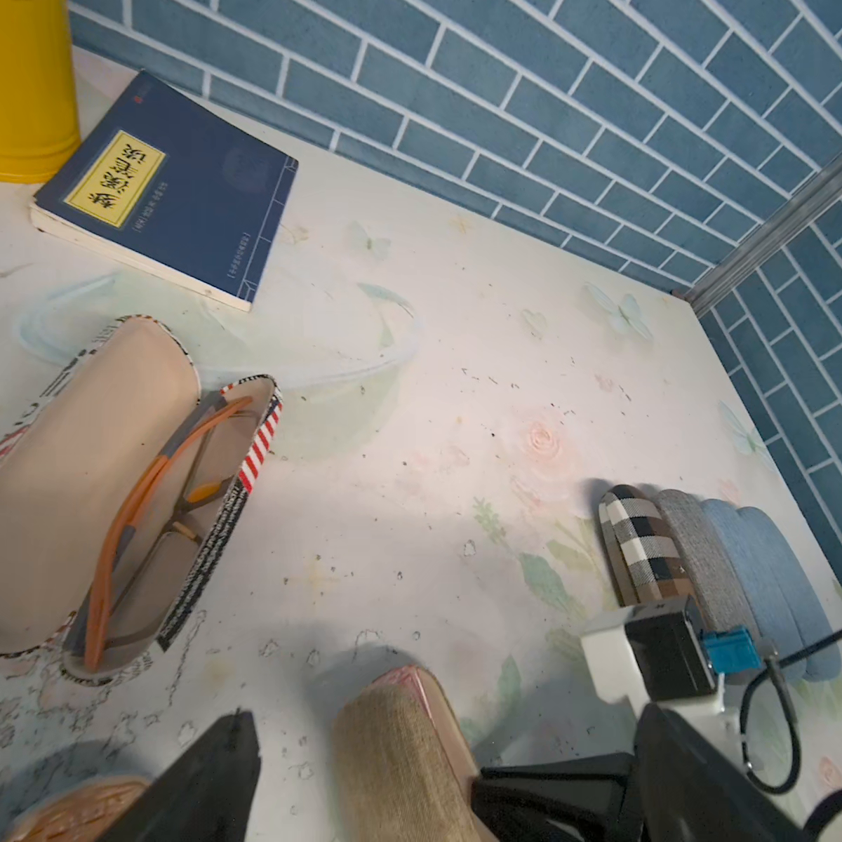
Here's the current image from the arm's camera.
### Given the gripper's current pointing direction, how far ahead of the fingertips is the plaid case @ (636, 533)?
24.5 cm.

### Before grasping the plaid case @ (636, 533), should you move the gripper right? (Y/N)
Y.

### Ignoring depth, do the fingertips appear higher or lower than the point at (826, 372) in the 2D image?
Lower.

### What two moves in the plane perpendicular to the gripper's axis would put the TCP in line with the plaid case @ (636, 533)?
15.3 cm right, 13.7 cm down.

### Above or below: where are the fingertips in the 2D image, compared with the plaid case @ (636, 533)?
Below.

